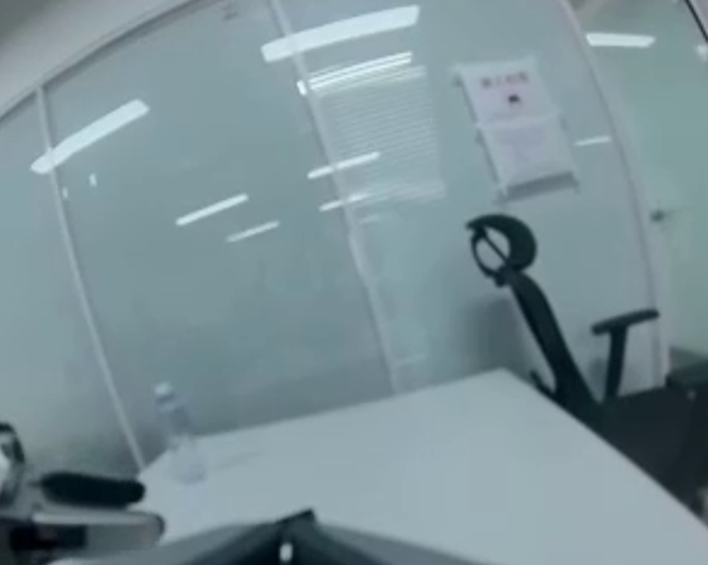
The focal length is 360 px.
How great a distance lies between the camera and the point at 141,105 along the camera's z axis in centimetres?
125.5

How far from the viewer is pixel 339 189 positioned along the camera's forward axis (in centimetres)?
125.3

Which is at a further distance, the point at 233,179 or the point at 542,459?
the point at 233,179

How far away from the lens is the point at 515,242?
874mm

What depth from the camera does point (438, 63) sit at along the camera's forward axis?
4.158 ft

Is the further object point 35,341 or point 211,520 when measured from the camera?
point 35,341

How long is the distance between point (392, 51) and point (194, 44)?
752mm

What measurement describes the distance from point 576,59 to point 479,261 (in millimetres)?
1009

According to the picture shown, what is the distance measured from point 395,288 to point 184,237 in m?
0.773

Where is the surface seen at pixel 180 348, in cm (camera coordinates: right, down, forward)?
(-64.6, 23.6, 123.6)

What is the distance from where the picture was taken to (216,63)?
49.62 inches

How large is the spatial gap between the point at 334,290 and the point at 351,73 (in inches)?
30.72

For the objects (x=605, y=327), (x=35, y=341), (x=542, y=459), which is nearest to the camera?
(x=542, y=459)

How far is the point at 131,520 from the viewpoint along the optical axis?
0.185 meters

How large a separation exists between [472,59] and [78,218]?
163.3 cm

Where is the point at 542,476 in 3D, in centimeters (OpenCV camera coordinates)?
(27.8, 26.2, 45.4)

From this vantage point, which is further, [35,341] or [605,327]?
[35,341]

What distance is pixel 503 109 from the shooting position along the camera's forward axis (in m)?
1.264

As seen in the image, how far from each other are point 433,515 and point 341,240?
3.104ft

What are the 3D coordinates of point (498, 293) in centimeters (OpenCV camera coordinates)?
(50.0, 2.8, 125.4)

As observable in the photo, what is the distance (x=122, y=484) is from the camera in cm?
24.9

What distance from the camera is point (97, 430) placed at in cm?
122.7

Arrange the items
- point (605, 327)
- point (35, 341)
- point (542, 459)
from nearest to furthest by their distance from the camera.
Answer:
point (542, 459)
point (605, 327)
point (35, 341)
